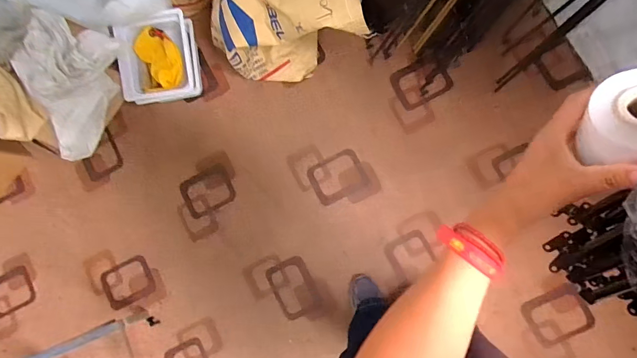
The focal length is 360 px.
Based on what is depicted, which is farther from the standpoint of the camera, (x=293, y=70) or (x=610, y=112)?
(x=293, y=70)

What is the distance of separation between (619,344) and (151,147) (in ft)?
5.189

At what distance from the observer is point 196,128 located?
4.119 ft

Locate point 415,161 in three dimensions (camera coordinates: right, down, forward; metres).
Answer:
(0.317, -0.055, 1.181)

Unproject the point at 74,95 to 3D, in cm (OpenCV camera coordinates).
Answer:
(-67.6, -23.2, 100.5)

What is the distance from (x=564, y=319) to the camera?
3.541 ft

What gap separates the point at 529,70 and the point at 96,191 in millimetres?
1531

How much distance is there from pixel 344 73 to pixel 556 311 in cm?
99.8

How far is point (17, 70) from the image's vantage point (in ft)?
3.363

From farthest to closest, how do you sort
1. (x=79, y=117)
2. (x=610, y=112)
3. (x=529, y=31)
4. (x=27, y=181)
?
(x=27, y=181) > (x=529, y=31) > (x=79, y=117) > (x=610, y=112)

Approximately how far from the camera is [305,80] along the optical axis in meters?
1.261

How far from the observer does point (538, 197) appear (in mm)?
288

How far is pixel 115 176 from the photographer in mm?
1260

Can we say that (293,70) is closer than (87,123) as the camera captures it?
No

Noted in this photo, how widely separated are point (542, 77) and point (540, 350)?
0.855 metres

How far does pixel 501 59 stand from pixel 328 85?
57.2cm

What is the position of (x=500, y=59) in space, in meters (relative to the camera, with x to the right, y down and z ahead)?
(0.595, -0.390, 1.185)

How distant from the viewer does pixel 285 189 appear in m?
1.226

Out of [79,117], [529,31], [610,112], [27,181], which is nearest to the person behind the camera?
[610,112]

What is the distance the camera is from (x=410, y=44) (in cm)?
120.6

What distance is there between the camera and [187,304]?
1234mm

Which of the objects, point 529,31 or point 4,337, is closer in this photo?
point 529,31

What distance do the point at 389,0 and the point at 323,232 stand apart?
30.41 inches
